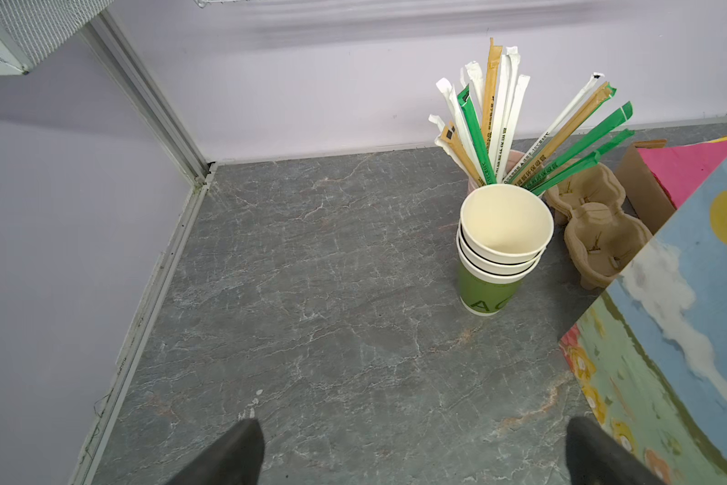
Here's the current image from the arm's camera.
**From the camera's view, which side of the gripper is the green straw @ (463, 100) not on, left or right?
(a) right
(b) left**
b

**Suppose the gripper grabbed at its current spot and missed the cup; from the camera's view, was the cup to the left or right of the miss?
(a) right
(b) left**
a

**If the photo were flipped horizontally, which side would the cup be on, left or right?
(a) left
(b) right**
a

